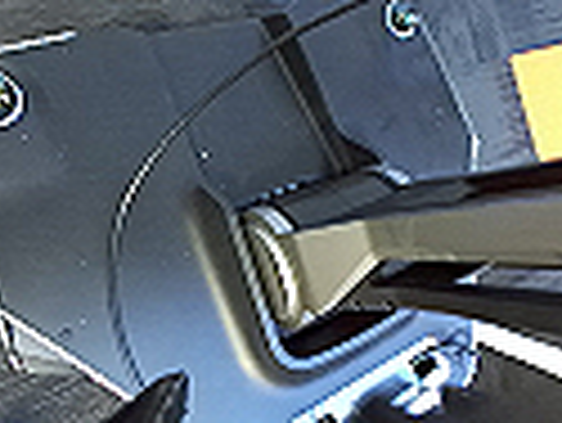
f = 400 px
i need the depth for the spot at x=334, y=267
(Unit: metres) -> About 0.322 m.
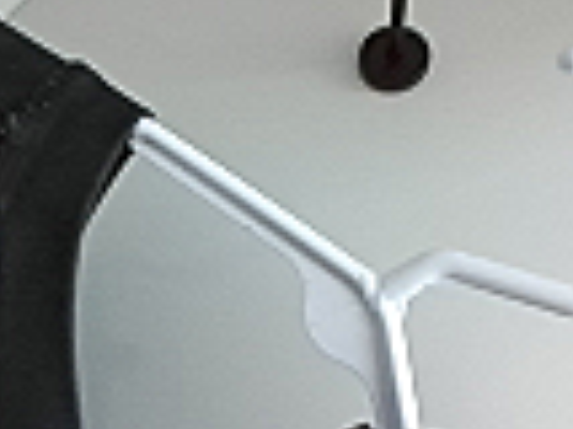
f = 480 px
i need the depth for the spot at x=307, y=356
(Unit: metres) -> About 0.276 m.
